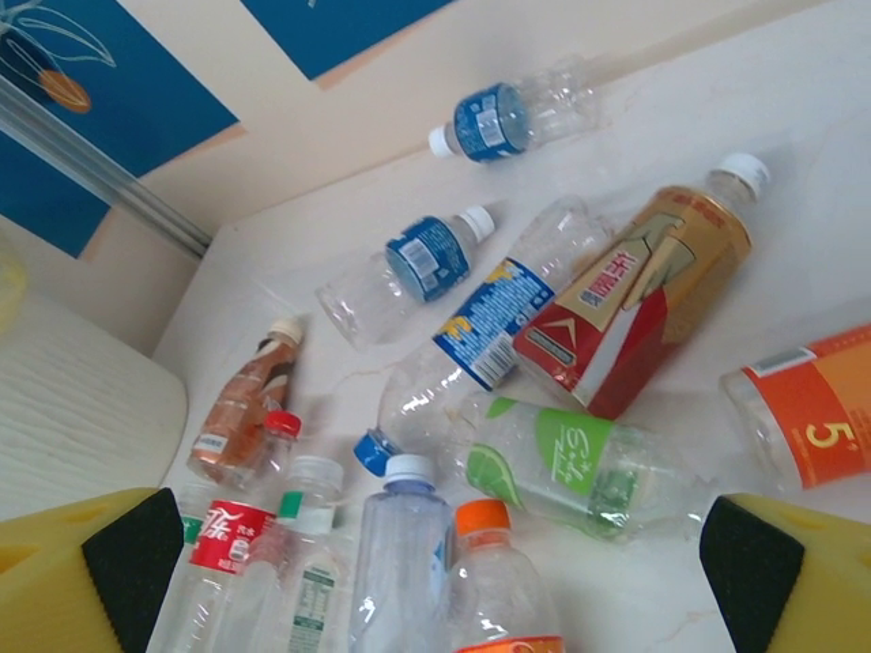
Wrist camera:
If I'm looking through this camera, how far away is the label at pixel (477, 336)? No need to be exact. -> The label at pixel (477, 336) sits about 35 cm away.
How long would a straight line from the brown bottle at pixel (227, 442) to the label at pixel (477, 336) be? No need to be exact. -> It's about 24 cm.
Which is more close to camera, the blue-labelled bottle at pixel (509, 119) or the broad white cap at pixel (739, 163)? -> That's the broad white cap.
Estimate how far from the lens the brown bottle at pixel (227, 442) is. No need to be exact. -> Depth: 44 cm.
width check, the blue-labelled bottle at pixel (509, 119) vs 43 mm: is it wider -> yep
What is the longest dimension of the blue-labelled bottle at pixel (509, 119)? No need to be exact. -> I make the blue-labelled bottle at pixel (509, 119) about 16 cm.
